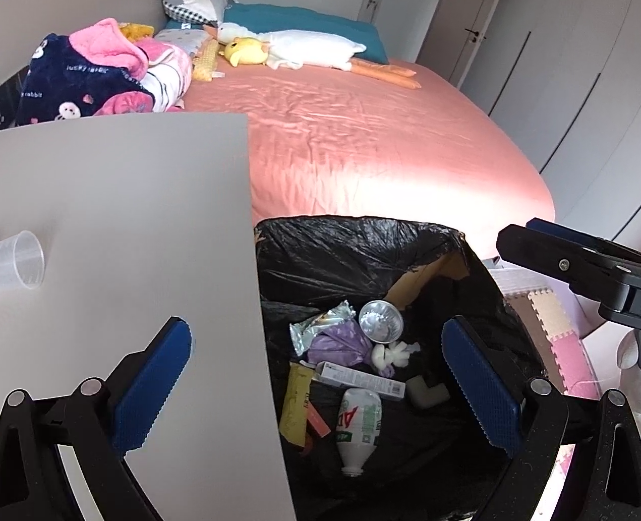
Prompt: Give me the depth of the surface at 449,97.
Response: Roughly 1540 millimeters

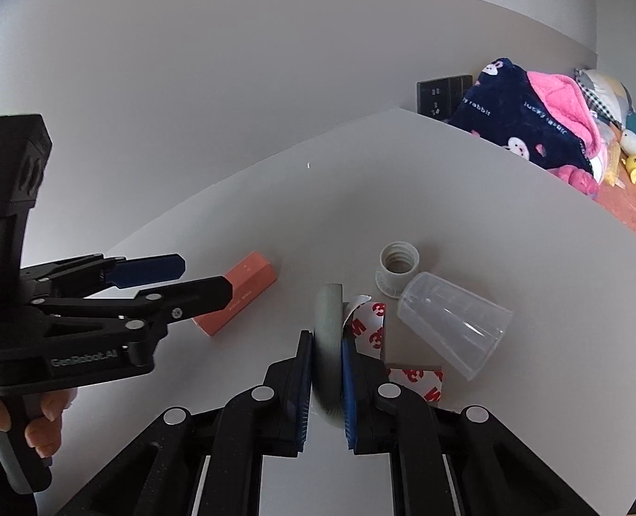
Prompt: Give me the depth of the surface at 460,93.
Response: Roughly 441 millimeters

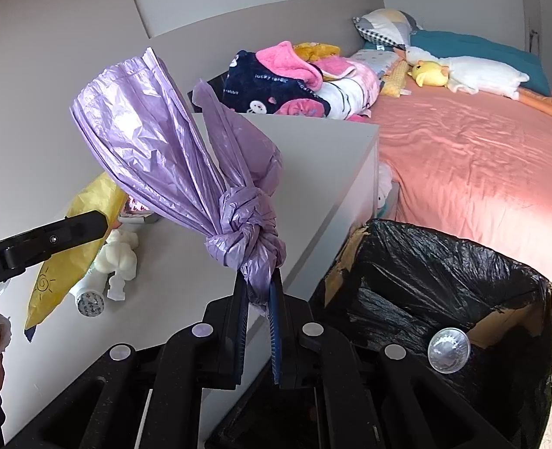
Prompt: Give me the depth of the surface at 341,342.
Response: Roughly 74 millimeters

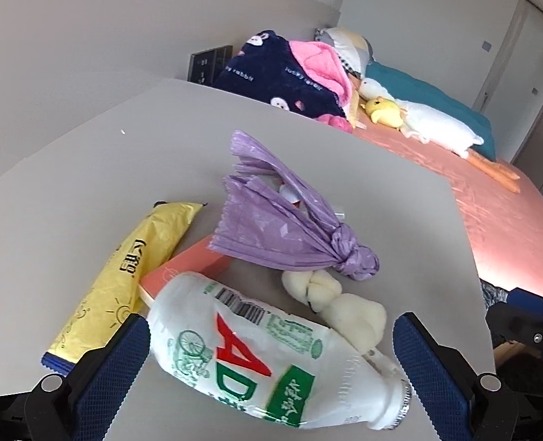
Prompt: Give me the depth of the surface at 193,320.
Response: Roughly 138 millimeters

